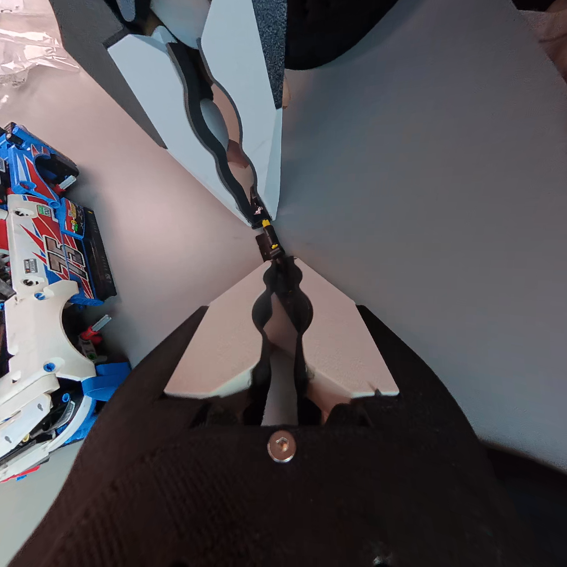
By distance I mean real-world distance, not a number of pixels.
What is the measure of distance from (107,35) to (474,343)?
0.214m

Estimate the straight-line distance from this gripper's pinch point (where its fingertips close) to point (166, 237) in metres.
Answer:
0.105

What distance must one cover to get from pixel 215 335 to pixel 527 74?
22.9cm

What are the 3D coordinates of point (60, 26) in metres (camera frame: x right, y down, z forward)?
(-0.090, -0.104, 0.097)

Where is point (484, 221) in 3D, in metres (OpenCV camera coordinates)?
(0.110, -0.034, 0.130)

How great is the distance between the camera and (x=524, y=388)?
0.109 metres

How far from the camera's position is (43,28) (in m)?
0.292

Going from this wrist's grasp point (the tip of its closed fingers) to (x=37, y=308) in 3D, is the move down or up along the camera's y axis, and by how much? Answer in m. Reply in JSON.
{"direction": "down", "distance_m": 0.030}

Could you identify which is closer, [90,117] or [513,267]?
[513,267]

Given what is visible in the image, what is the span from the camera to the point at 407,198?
0.145 meters

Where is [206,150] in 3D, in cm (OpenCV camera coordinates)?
(-4.1, -7.1, 12.7)

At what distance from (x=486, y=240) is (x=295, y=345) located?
0.119m

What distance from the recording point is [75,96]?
0.284 m

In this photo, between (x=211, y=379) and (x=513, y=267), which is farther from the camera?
(x=513, y=267)

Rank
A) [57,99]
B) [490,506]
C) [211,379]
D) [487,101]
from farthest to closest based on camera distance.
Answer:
[57,99] → [487,101] → [211,379] → [490,506]

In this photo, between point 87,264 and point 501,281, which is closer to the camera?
point 501,281

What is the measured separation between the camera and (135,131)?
23.6cm

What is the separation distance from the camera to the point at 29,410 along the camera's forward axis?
5.04 inches

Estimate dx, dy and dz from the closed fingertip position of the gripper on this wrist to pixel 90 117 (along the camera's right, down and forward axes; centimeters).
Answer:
(-21.5, -17.0, 11.2)

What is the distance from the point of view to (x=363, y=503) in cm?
4.3

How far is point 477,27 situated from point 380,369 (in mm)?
237

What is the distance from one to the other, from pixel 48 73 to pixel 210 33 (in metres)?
0.398

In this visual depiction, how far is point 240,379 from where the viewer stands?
68mm

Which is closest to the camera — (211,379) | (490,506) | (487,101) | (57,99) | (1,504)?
(490,506)

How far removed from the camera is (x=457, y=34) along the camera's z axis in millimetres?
161

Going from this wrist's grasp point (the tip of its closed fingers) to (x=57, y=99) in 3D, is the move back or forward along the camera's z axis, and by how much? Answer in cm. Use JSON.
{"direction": "forward", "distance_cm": 14.1}
